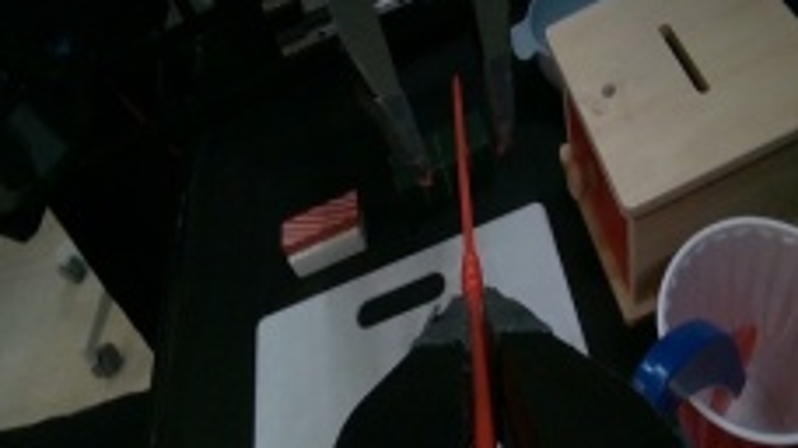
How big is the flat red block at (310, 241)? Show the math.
Physical size ≈ 7.4 cm
Edge pixels: (284, 253), (358, 221)
Apparent size = sqrt((358 - 284)^2 + (253 - 221)^2) = 81 px
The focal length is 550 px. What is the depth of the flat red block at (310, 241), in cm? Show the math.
Depth = focal length * physical size / apparent size = 550 * 7.4 / 81 = 50.2 cm
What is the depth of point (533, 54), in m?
0.515
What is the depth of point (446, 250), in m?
0.501
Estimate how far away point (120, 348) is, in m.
1.629
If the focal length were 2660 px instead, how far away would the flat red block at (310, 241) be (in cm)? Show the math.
Depth = focal length * physical size / apparent size = 2660 * 7.4 / 81 = 243.0 cm
